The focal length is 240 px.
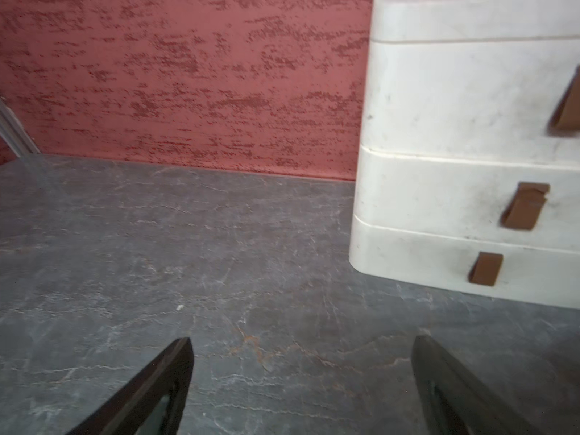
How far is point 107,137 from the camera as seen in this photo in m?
0.600

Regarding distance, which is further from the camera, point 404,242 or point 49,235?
point 49,235

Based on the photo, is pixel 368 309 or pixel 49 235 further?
pixel 49 235

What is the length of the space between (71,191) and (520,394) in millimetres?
723

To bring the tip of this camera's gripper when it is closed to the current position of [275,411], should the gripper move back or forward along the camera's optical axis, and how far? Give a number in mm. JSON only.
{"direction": "forward", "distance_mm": 115}

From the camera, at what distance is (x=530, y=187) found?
185 millimetres

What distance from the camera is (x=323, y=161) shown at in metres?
0.479

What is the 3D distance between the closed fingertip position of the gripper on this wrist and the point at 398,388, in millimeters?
176

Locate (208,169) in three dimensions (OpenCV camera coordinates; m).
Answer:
(-0.172, -0.095, 0.523)

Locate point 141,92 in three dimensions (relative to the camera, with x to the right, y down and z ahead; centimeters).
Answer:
(-29.9, -23.5, 50.0)

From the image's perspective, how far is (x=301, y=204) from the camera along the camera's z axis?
0.415m

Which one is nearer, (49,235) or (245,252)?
(245,252)

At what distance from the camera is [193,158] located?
56.4 cm

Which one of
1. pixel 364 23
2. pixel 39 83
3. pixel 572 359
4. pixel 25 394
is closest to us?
pixel 572 359

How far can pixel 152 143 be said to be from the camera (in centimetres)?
57.3

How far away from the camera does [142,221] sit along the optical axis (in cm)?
41.5

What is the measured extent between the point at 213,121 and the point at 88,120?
32.9cm

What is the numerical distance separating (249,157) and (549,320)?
49.9 centimetres

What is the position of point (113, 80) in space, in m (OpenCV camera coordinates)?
(-0.355, -0.258, 0.499)

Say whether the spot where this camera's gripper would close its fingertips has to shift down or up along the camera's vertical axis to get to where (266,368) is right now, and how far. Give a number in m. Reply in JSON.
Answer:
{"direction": "down", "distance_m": 0.085}

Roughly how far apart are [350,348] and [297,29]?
40.5 centimetres

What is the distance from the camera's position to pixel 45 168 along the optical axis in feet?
1.910

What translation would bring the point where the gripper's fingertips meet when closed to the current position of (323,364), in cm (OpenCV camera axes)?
(2.8, 8.2, 13.9)

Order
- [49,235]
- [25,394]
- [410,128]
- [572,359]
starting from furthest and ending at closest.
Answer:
[49,235]
[25,394]
[572,359]
[410,128]

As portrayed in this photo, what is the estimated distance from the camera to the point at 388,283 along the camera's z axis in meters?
0.291

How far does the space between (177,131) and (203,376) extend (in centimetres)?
45.9

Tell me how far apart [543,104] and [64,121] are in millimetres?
860
